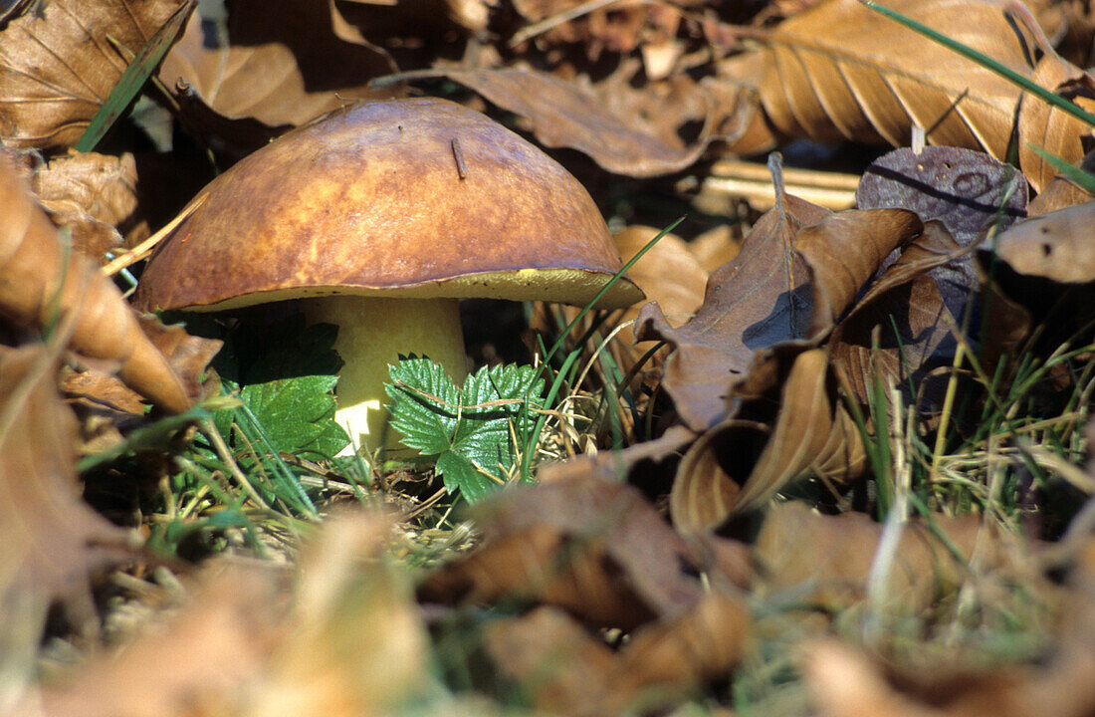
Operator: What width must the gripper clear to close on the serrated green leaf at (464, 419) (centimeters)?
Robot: Roughly 3.0 centimeters
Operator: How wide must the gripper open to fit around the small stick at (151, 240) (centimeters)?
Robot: Roughly 0.2 centimeters
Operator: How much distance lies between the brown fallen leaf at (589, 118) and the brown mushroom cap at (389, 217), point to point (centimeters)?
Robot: Roughly 10.9 centimeters
